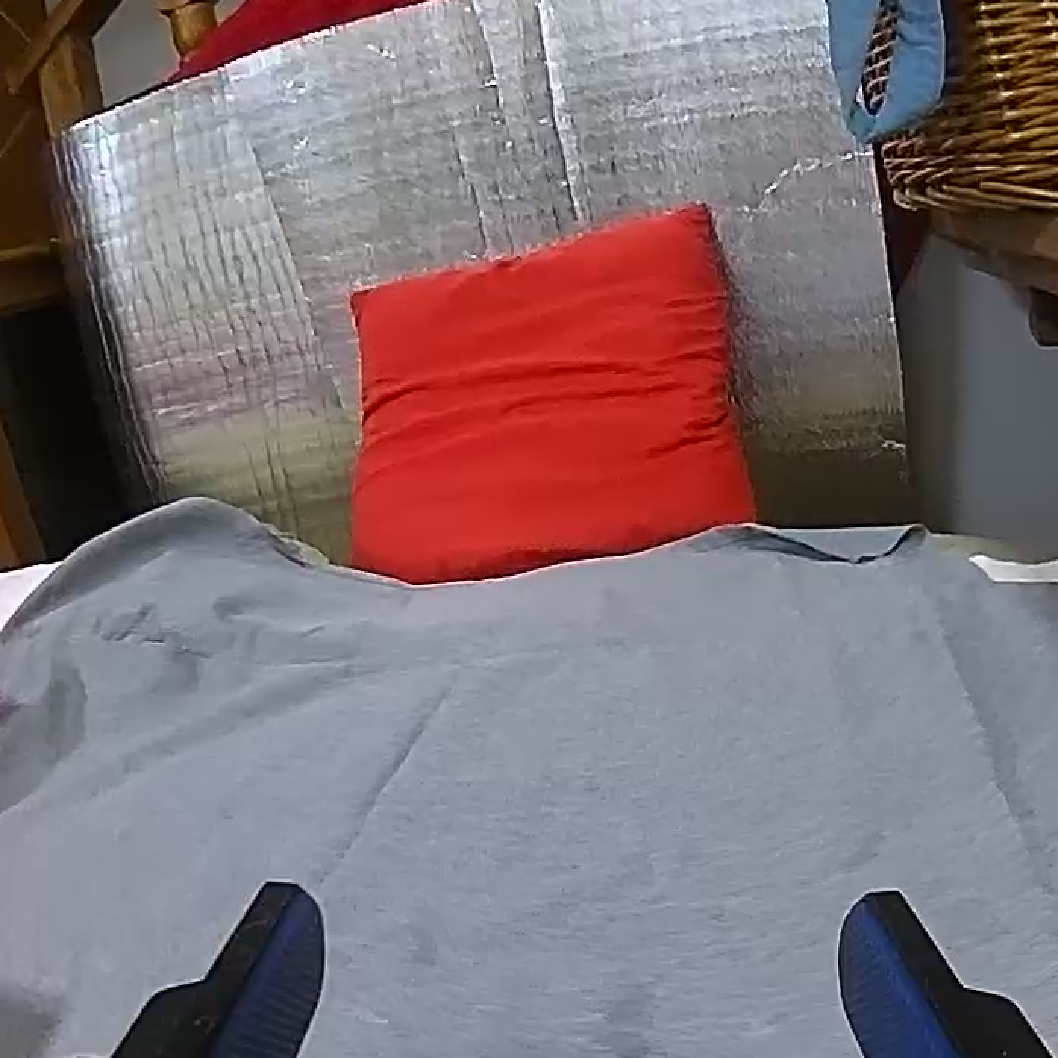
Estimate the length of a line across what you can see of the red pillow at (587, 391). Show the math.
Real span ≈ 38.9 cm
Edges: (361, 431), (728, 367)
Span in the image = √((728 − 361)² + (431 − 367)²) = 373 px
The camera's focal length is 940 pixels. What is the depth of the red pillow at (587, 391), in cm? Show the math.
Distance from the camera = focal length × real span / span in the image = 940 × 38.9 / 373 = 98.0 cm
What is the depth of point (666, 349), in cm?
88.1
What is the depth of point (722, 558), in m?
0.728
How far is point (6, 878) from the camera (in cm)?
49.3
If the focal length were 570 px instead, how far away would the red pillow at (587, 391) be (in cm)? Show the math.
Distance from the camera = focal length × real span / span in the image = 570 × 38.9 / 373 = 59.4 cm
